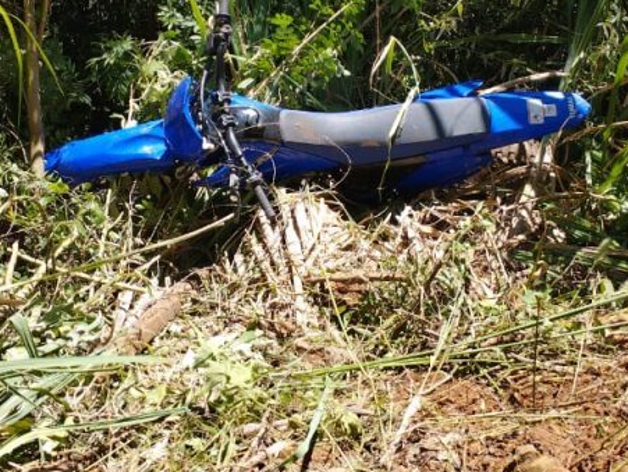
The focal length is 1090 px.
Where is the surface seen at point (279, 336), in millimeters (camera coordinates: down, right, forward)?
(224, -79, 2489)

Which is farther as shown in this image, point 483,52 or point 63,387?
point 483,52

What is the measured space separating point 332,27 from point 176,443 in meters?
1.40

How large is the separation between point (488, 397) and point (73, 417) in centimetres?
81

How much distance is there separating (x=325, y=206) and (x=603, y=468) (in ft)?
3.80

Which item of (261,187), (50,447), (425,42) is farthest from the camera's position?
(425,42)

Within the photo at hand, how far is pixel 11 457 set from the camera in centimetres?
206

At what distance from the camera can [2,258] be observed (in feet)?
8.77

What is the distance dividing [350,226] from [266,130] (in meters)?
0.34

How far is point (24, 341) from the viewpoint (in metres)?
2.17

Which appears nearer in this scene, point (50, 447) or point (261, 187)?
point (50, 447)

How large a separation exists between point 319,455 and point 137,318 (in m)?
0.66

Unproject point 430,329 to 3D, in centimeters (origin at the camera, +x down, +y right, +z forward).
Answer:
(20, 26, 246)

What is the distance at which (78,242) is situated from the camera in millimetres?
2736

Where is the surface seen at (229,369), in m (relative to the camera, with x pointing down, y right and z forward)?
(0.26, -0.17, 2.18)

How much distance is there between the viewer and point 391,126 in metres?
2.81

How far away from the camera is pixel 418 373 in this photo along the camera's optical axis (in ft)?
7.52

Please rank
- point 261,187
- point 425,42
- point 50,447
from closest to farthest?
point 50,447, point 261,187, point 425,42

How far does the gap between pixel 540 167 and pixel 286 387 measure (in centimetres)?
108

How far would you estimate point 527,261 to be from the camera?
2.68m

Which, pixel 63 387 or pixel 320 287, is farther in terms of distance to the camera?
pixel 320 287

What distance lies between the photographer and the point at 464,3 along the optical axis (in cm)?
326

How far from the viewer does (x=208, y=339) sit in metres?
2.43
